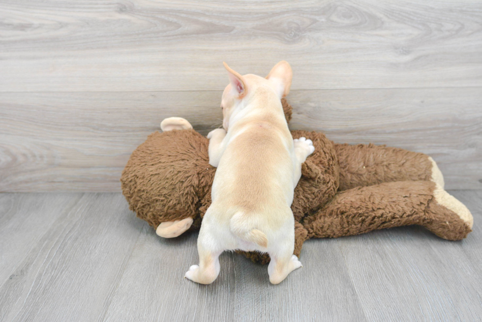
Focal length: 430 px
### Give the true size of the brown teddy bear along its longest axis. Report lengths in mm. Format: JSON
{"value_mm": 603}

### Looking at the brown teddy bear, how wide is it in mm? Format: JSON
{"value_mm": 255}

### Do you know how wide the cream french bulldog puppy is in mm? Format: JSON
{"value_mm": 118}

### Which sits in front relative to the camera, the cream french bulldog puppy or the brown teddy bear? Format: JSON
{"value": "cream french bulldog puppy"}

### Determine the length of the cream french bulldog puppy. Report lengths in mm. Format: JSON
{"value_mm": 331}

